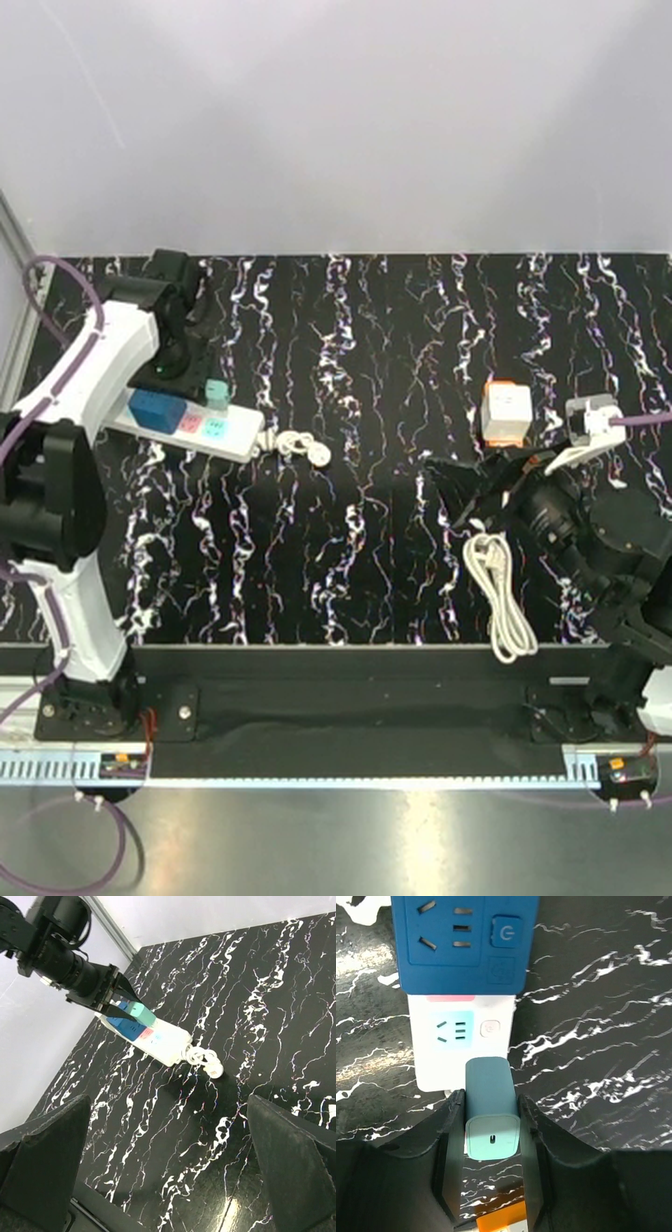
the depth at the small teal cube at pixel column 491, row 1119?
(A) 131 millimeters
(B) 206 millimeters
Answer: A
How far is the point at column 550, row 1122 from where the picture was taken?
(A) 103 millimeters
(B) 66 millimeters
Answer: A
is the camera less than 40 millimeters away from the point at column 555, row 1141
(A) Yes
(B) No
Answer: B
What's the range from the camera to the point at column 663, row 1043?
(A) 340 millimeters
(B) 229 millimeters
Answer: A
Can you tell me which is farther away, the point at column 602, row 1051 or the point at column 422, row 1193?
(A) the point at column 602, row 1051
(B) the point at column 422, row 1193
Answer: A
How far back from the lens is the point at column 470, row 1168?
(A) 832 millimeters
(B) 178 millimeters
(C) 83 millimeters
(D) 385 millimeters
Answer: D
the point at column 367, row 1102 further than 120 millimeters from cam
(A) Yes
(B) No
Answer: A
